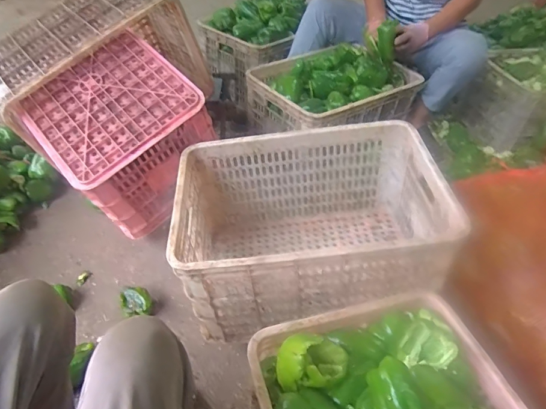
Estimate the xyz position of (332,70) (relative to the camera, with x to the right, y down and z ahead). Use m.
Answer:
(0.214, -0.481, 1.431)

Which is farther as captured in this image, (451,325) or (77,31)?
(77,31)

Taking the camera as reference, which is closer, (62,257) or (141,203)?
(141,203)

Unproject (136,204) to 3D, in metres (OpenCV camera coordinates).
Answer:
(-0.357, 0.000, 1.044)

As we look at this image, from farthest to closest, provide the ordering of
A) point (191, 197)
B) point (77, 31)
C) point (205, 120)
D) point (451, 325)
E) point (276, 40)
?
point (276, 40)
point (77, 31)
point (205, 120)
point (191, 197)
point (451, 325)

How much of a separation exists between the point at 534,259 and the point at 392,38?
0.85 metres

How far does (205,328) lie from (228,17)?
4.611 ft

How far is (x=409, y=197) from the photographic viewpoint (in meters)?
1.02

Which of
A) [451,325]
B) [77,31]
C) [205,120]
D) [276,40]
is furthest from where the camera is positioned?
[276,40]

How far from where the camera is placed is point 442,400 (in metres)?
0.59

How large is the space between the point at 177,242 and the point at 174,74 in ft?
1.57

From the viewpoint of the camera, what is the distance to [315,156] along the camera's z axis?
1030mm

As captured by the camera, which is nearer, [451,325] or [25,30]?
[451,325]

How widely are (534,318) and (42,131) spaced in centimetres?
117.5

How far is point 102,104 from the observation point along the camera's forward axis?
97.1 cm

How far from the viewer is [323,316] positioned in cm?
68.9

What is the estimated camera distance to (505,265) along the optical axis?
964 millimetres

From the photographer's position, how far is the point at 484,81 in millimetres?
1871

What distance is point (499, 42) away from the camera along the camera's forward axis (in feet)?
7.77

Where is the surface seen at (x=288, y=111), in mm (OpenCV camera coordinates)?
(51, -313, 1338)

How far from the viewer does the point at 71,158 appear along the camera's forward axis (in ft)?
3.02

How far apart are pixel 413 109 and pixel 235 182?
103.1 cm

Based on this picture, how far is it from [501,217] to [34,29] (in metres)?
1.42
